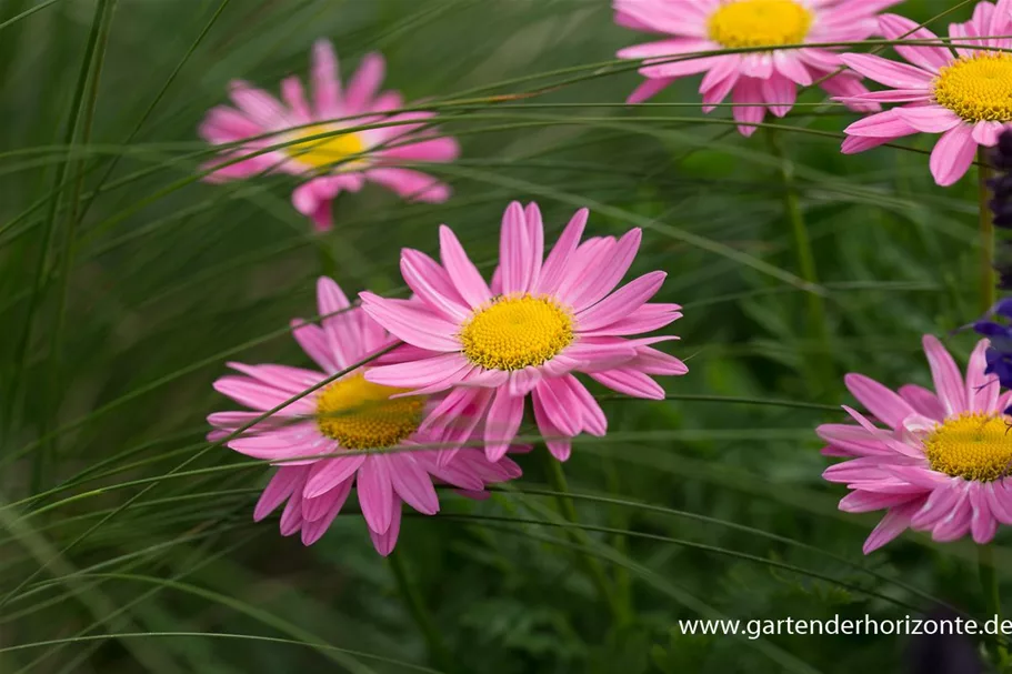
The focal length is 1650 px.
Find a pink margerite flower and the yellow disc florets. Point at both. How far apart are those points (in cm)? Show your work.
Pink margerite flower: at (527, 332), depth ~ 28.0 cm
Yellow disc florets: at (517, 332), depth ~ 28.1 cm
Difference in the image plane ~ 0.2 cm
Depth difference = 28.1 - 28.0 = 0.1 cm
Distance = sqrt(difference in the image plane**2 + depth difference**2) = sqrt(0.2**2 + 0.1**2) = 0.2 cm
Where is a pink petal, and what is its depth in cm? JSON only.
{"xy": [417, 371], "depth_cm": 27.7}
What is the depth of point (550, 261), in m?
0.30
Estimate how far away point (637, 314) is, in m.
0.28
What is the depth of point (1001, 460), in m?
0.27
